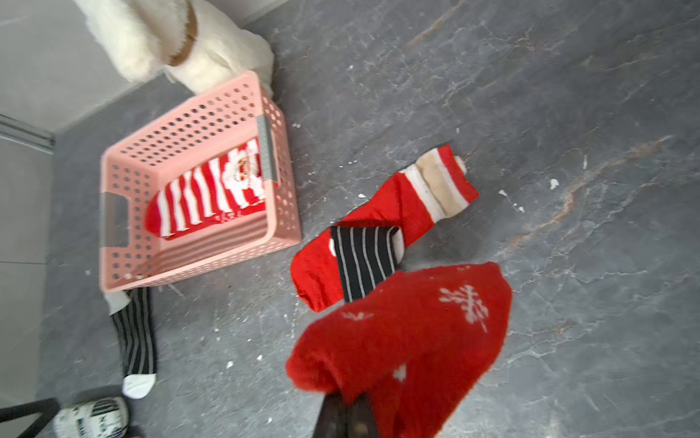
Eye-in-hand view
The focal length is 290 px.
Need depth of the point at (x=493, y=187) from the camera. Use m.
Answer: 0.320 m.
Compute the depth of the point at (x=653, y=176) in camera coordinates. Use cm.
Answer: 27.3 cm.
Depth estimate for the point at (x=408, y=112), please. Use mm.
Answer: 372 mm.
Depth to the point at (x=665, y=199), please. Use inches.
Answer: 10.5 in.
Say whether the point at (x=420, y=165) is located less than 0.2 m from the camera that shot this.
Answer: No.
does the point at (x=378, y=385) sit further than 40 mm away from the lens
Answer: Yes.
